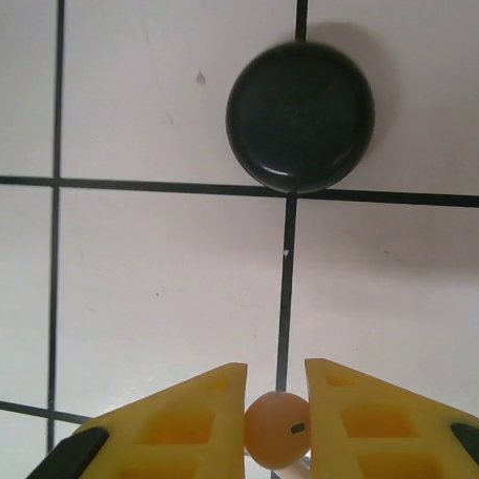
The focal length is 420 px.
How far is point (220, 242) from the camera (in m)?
0.159
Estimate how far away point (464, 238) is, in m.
0.140
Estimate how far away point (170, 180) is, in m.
0.162
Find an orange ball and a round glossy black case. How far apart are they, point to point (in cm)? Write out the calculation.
Orange ball: at (276, 430), depth ≈ 9.2 cm
Round glossy black case: at (298, 117), depth ≈ 13.1 cm
Gap across the image ≈ 8.1 cm
Depth gap = 13.1 - 9.2 = 3.9 cm
Total distance = sqrt(gap across the image^2 + depth gap^2) = sqrt(8.1^2 + 3.9^2) = 9.0 cm
